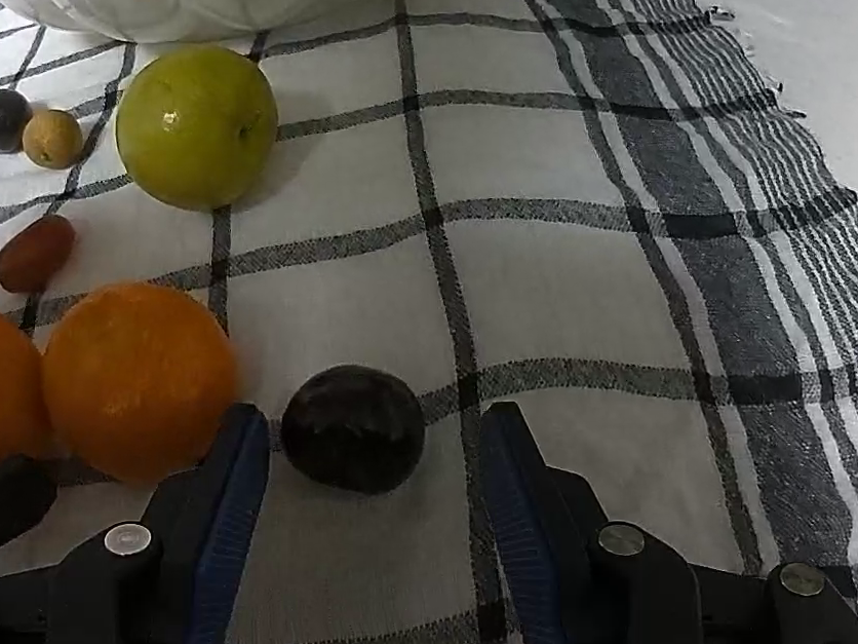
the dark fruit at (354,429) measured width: 1 inch.
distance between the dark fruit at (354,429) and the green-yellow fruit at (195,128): 4 inches.
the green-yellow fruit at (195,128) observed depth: 6 inches.
